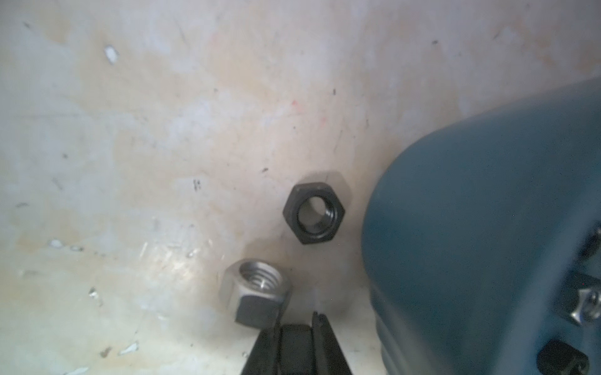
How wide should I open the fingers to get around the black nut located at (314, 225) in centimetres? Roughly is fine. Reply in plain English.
2cm wide.
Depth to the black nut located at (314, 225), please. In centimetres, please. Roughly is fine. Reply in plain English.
Roughly 9cm from the viewpoint.
